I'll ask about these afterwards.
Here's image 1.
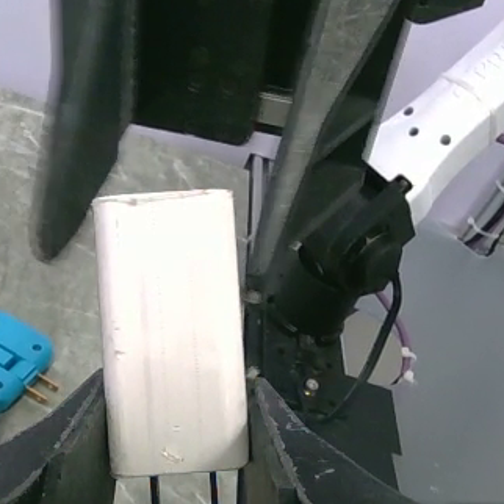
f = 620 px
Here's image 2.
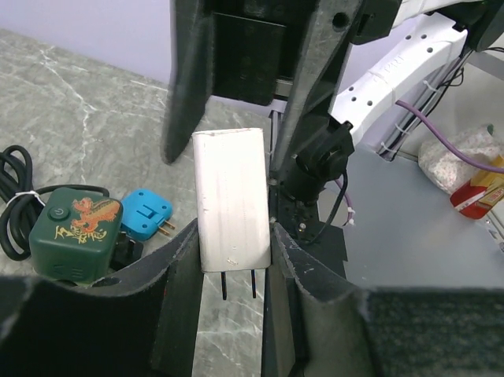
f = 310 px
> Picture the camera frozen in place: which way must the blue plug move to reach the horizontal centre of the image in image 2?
right
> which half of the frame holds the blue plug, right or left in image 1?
left
